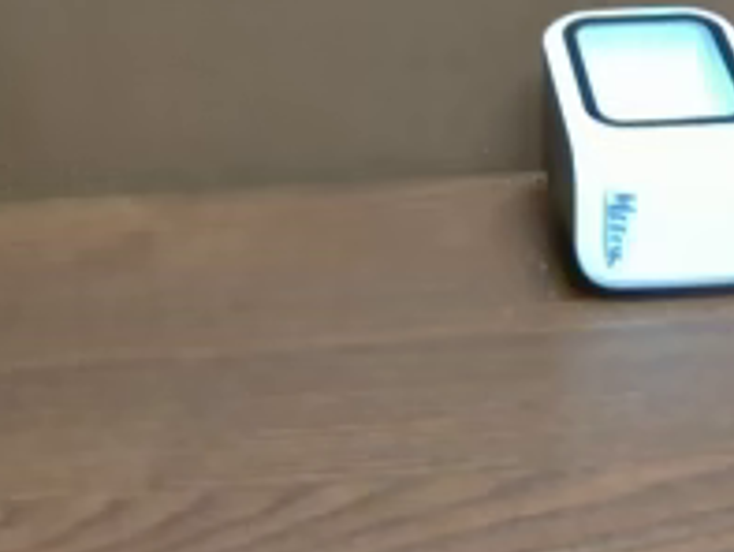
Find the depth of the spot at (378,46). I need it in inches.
23.7 inches
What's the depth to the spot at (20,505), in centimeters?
39.5 centimeters
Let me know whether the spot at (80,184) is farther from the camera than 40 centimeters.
yes
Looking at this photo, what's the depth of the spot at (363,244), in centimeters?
56.0 centimeters
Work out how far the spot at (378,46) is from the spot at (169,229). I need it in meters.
0.136 meters
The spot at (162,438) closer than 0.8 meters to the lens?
yes
